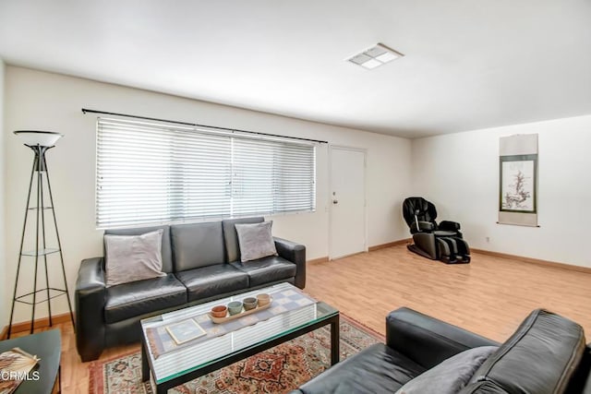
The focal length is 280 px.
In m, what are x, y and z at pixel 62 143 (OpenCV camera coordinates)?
(-2.25, -0.52, 2.67)

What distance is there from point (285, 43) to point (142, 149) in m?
2.00

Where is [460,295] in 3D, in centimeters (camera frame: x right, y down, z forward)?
(197, 118, 330)

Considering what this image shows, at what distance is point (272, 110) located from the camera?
3871 millimetres

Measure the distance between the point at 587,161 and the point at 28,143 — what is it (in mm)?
6818

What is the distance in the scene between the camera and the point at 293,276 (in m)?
3.18

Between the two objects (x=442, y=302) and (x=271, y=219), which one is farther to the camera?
(x=271, y=219)

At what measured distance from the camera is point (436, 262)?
4691 millimetres

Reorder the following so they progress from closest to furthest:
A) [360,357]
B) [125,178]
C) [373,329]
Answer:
[360,357] → [373,329] → [125,178]

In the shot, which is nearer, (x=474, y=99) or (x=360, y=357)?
(x=360, y=357)

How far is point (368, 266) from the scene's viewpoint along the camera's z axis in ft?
14.9

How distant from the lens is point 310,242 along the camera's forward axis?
15.0ft

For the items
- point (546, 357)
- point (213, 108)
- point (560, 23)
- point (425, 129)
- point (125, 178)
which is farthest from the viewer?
point (425, 129)

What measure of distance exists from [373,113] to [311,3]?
269 centimetres

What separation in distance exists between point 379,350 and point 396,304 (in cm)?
175

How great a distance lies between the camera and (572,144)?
4.28 meters

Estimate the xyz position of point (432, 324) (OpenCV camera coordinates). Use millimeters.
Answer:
(714, 664, 1439)

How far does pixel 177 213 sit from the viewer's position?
10.9 ft

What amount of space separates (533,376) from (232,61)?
2.58 metres

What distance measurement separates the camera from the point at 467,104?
11.9 feet

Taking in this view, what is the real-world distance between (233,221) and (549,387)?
10.2 ft

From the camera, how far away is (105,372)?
6.42ft

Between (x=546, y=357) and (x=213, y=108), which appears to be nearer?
(x=546, y=357)
